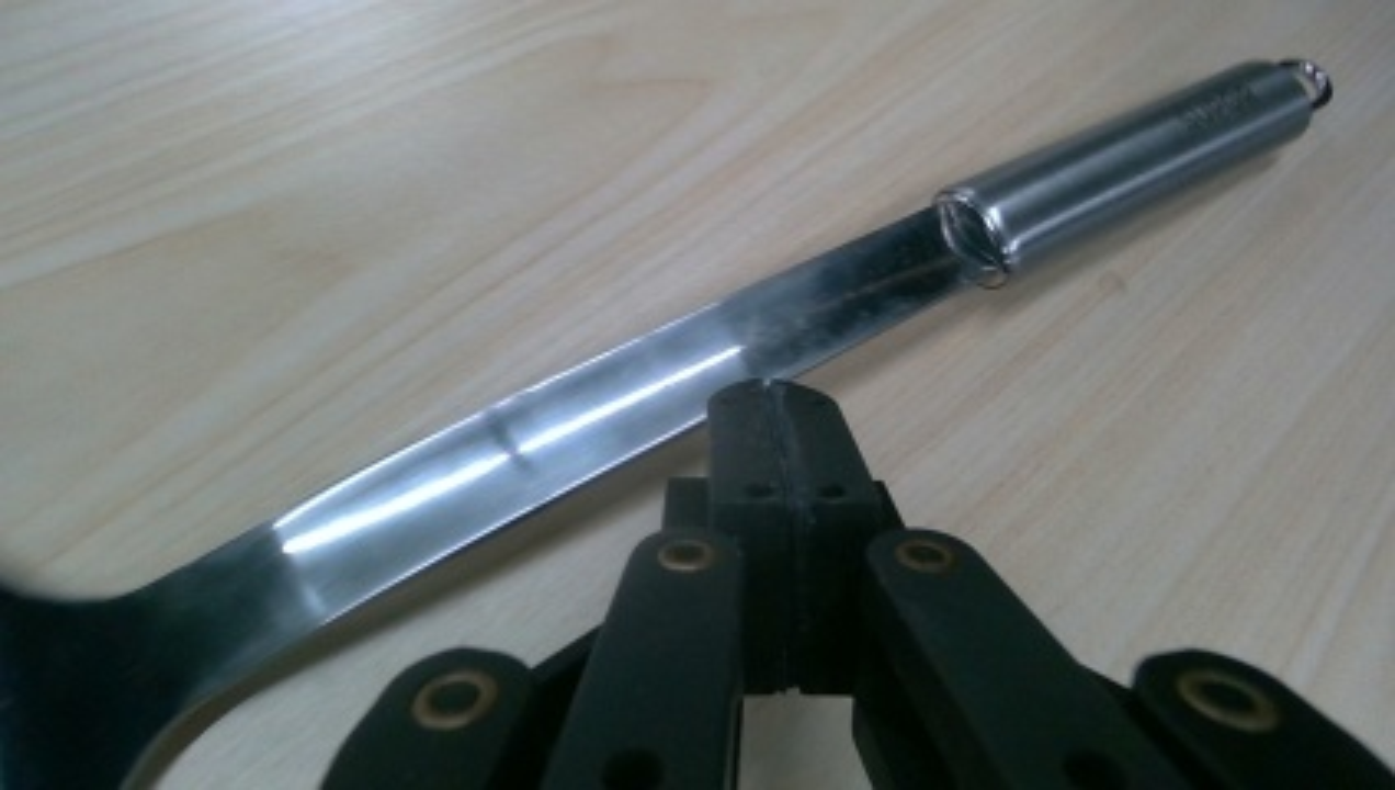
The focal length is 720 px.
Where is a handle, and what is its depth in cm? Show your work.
Pixel: (1028, 205)
Endpoints: (1117, 119), (1157, 199)
Apparent span = sqrt((1157 - 1117)^2 + (199 - 119)^2) = 89 px
Physical span: about 1.8 cm
Distance from the camera = focal length * physical span / apparent span = 720 * 1.8 / 89 = 14.6 cm
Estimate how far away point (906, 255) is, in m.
0.134
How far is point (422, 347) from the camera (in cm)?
12.0
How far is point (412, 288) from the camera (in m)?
0.124
